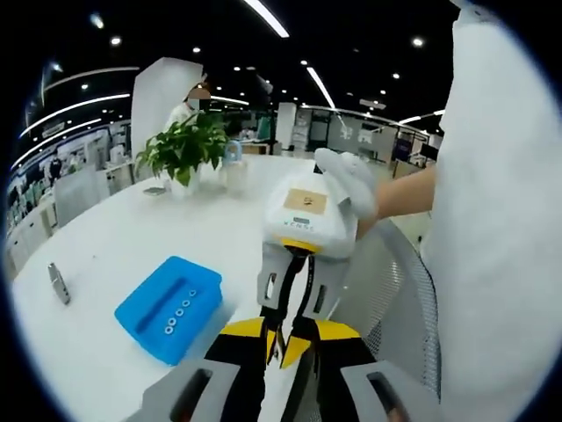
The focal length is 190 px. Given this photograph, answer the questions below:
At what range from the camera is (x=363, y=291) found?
27.6cm

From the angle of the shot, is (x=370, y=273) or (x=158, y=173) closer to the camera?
(x=370, y=273)

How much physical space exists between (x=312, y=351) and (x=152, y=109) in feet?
9.812

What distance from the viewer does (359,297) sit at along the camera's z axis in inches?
10.82

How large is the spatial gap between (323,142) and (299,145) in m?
0.698

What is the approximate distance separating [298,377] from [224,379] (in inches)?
8.48

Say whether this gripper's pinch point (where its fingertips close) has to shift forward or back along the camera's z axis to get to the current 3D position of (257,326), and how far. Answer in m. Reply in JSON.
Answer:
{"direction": "back", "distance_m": 0.023}

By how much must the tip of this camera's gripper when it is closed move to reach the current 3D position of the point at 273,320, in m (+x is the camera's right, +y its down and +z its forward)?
(-0.020, 0.029, 0.047)

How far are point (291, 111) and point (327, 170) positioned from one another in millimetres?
5510

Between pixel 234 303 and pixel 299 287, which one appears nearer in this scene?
pixel 234 303

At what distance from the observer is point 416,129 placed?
4.031 metres

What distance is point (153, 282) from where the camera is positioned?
24.2 cm

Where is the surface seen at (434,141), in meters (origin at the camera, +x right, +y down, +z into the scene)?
(4.091, -2.477, 3.690)

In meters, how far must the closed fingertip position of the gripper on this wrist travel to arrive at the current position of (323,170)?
0.100

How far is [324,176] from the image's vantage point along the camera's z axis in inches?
4.82

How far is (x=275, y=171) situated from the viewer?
42.52 inches

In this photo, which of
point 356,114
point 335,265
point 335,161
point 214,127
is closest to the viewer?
point 335,161

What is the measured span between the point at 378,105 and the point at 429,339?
5482 mm

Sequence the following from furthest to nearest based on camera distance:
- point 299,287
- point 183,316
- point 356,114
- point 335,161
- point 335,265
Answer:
1. point 356,114
2. point 299,287
3. point 183,316
4. point 335,265
5. point 335,161

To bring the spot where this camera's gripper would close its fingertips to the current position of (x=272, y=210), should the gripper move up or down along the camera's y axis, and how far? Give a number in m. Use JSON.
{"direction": "up", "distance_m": 0.070}

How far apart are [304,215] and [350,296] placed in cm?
23.8

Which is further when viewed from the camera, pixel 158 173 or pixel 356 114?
pixel 356 114

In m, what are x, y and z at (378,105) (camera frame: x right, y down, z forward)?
(2.379, -3.323, 3.805)

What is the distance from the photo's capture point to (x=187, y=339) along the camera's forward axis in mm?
198

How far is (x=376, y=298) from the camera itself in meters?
0.243

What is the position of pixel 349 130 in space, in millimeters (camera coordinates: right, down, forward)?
(1665, -2814, 4611)

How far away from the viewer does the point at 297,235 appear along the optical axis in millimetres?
110
